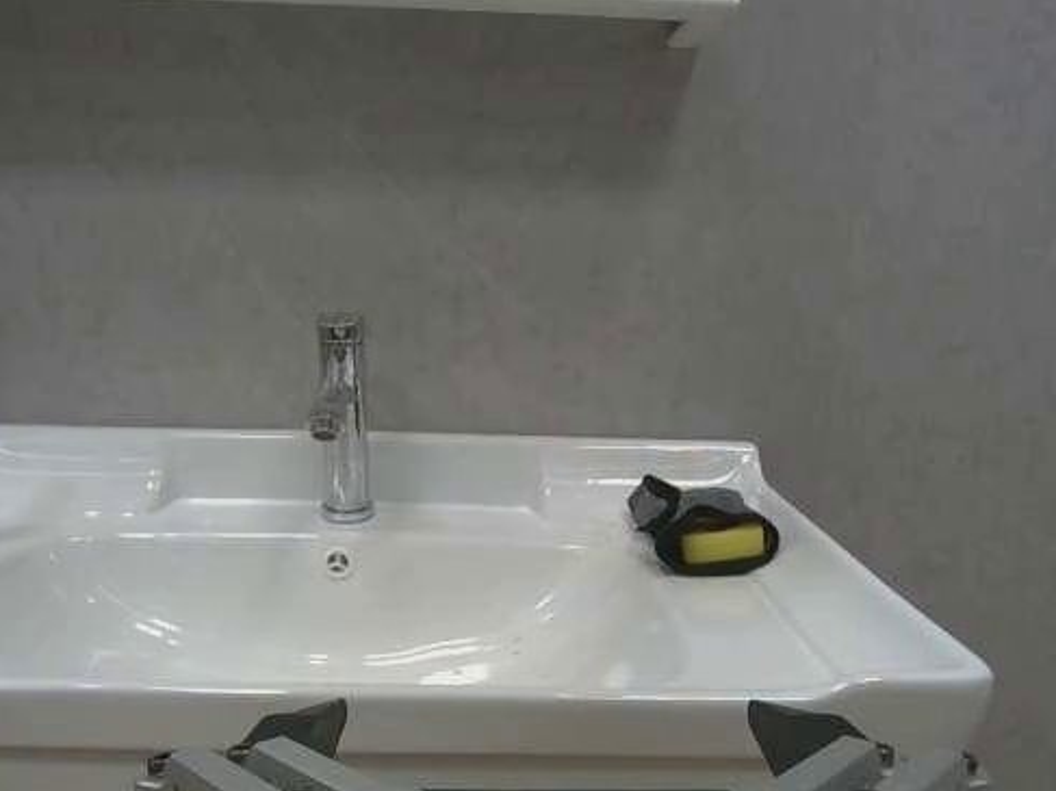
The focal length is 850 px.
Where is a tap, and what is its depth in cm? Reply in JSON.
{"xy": [324, 423], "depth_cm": 67.2}
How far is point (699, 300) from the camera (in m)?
0.829
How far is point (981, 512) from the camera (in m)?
0.900
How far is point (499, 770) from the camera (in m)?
0.446
